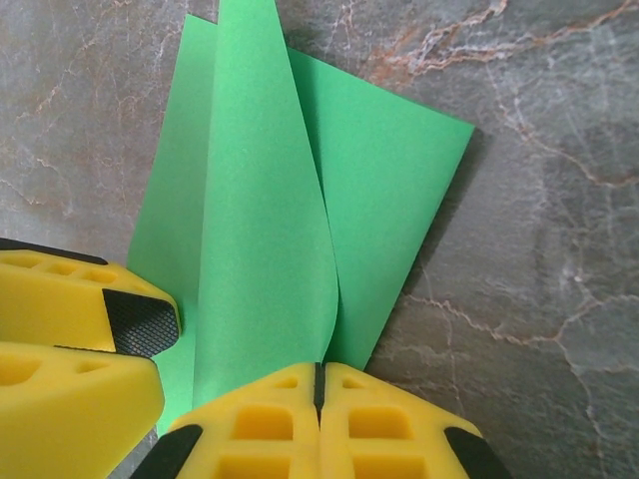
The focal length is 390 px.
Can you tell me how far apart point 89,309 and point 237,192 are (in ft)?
0.224

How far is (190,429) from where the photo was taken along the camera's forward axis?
62 millimetres

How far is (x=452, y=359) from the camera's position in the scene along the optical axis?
77 millimetres

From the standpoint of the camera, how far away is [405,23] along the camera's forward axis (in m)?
0.077

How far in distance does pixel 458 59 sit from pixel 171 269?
0.105 m

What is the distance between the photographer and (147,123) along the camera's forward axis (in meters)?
0.132

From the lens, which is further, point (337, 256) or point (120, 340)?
point (120, 340)

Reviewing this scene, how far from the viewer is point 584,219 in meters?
0.063

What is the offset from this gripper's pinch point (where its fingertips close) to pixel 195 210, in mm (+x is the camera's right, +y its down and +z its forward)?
(-39, -43, 25)

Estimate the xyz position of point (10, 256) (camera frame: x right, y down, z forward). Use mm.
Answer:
(-100, 7, 123)

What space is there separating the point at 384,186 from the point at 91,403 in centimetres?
7.3

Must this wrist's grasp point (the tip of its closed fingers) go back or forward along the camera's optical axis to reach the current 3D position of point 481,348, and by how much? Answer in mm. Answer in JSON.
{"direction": "back", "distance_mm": 19}

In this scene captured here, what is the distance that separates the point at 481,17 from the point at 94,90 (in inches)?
5.69

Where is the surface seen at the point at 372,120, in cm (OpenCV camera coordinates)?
(1.0, -2.4, 7.9)

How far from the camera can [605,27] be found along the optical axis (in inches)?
2.32

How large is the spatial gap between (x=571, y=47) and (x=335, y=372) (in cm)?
7.3

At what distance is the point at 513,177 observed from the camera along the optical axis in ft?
0.223

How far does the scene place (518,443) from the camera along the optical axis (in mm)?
71

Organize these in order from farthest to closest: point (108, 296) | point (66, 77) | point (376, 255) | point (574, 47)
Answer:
1. point (66, 77)
2. point (108, 296)
3. point (376, 255)
4. point (574, 47)

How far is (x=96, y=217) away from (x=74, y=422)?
106mm

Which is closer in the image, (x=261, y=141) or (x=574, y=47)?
(x=574, y=47)

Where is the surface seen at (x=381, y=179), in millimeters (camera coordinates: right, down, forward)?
(12, -12, 79)

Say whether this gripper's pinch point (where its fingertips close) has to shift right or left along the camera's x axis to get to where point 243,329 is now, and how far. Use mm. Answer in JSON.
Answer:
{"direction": "left", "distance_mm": 20}

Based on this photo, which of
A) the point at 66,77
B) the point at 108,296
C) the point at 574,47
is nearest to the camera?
the point at 574,47

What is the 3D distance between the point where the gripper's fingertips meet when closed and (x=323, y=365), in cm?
0.4

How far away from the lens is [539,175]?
6.6cm
